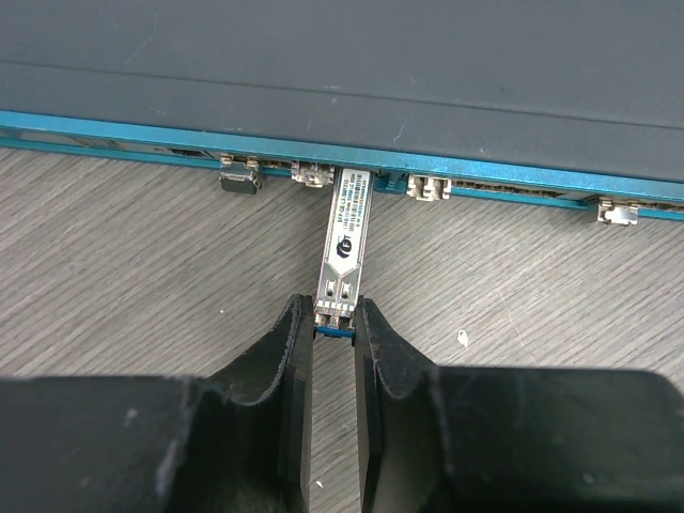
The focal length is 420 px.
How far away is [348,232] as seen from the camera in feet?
0.447

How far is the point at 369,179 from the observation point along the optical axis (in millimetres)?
138

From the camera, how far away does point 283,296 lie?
0.168 m

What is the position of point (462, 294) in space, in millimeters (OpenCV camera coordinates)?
(47, 14, 165)

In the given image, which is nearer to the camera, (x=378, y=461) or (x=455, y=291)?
(x=378, y=461)

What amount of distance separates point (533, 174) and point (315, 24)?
8.1cm

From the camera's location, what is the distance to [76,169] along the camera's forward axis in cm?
17.3

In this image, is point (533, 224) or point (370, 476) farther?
point (533, 224)

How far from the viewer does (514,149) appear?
12.5cm

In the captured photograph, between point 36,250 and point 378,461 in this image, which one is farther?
point 36,250

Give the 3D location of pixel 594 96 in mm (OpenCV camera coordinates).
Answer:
(76, -49, 125)

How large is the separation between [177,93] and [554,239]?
14.6 cm

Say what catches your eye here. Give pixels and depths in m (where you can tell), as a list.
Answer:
- plug [346,239]: 0.136 m
- switch port [193,153]

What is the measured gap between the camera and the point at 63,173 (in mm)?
173

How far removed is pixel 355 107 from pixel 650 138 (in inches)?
3.49

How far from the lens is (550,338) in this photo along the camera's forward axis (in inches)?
6.44

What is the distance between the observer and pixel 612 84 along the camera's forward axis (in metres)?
0.125

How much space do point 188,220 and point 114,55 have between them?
0.208 feet
